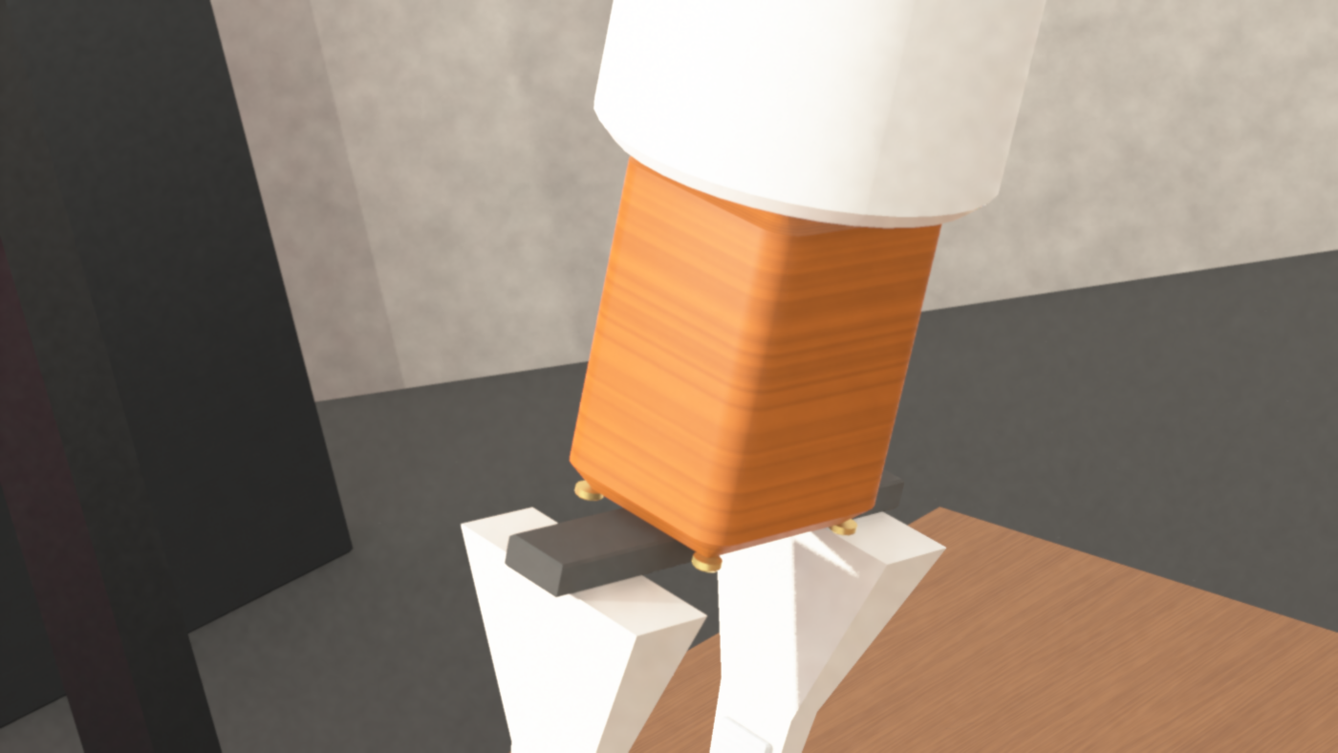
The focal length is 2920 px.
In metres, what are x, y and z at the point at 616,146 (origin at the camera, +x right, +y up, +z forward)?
(-0.065, 0.285, 3.624)

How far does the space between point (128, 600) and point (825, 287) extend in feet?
4.69

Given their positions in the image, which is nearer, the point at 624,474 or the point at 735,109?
the point at 735,109

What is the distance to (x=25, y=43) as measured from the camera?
2968 mm

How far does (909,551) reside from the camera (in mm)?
511

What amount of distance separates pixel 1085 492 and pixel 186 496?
0.97 m

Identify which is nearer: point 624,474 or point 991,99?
point 991,99

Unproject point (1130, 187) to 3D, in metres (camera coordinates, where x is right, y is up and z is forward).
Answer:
(0.568, 0.232, 3.595)

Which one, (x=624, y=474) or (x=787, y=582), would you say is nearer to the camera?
(x=624, y=474)

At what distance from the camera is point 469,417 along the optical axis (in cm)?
364.6

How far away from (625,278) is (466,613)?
2687 millimetres

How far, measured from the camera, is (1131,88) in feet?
11.63

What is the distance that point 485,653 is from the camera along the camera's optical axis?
3.05m

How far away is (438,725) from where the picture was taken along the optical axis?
115.06 inches

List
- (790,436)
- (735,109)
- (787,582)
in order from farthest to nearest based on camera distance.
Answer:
(787,582), (790,436), (735,109)

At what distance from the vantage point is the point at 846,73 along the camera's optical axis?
0.44m

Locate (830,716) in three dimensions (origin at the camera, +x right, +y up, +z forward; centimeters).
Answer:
(6.2, -13.2, 113.3)

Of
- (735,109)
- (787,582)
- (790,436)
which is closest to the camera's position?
(735,109)

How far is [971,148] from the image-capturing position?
0.45m

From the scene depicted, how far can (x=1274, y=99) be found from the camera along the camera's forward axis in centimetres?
353.7

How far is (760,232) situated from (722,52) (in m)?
0.03

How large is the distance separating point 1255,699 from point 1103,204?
2564mm

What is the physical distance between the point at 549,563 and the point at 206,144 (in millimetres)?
2712
